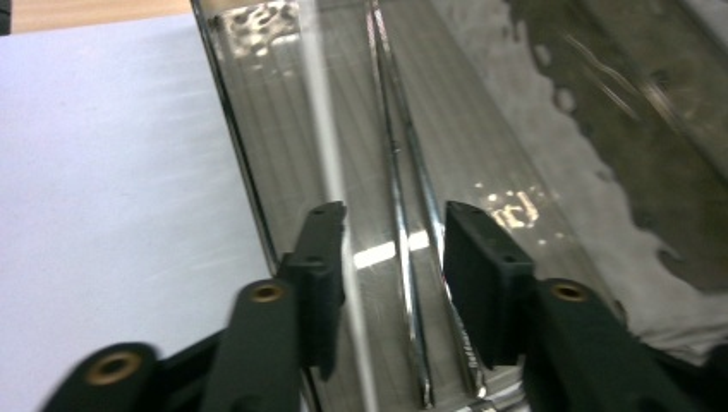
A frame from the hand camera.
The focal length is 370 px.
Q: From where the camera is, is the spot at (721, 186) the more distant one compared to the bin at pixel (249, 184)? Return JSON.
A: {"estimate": false}
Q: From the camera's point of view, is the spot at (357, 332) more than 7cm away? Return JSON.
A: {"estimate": true}
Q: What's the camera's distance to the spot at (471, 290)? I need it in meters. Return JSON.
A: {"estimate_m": 0.085}
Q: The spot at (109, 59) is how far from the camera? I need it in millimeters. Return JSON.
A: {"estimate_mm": 215}
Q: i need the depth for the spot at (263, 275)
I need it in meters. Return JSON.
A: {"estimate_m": 0.174}
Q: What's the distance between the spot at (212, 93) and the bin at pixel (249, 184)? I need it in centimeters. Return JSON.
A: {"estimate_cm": 6.5}
